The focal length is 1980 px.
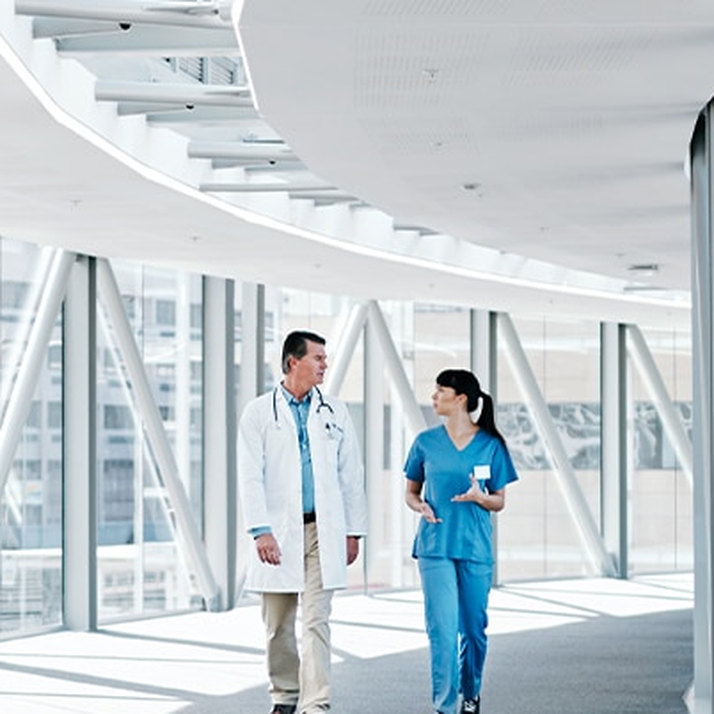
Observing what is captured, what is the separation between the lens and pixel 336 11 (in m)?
6.89

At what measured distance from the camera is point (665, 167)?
1067cm

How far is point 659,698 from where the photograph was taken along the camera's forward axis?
11.2m

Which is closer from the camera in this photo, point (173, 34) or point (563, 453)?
point (173, 34)

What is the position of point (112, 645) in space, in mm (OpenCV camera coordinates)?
(-1842, 2177, 14862)

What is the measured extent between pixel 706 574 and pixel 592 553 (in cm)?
1437

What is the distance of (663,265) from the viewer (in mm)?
16248

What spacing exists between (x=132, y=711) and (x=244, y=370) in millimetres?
8946

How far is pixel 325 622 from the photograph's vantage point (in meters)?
9.52

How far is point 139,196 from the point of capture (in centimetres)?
1246

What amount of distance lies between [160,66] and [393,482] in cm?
1015

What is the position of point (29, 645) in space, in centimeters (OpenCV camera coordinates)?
(-246, 217, 1480)

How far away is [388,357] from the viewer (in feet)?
72.5

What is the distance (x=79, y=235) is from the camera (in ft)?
47.6

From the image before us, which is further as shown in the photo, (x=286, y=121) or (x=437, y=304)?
(x=437, y=304)

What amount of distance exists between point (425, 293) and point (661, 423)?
19.8 feet

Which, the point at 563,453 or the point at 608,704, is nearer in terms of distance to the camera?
the point at 608,704

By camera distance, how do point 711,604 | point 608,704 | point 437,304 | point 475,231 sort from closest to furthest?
point 711,604 → point 608,704 → point 475,231 → point 437,304

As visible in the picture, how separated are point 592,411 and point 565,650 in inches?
408

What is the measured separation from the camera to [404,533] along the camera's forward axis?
22.0 meters

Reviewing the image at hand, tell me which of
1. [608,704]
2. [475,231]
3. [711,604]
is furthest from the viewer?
[475,231]

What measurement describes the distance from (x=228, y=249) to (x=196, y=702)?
17.8ft

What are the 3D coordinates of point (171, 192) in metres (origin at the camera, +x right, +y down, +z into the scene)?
(-1.16, -1.03, 12.36)
